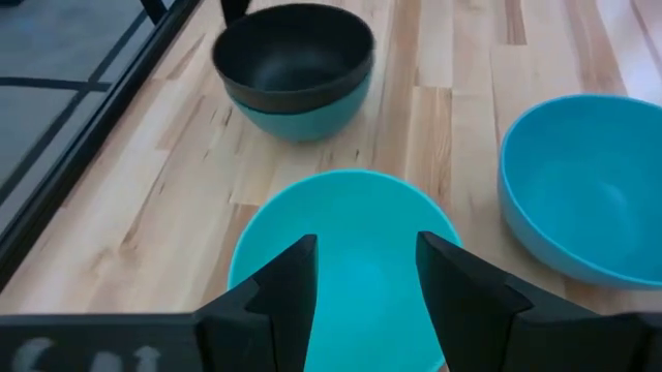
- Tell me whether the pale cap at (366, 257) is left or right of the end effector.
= not in the image
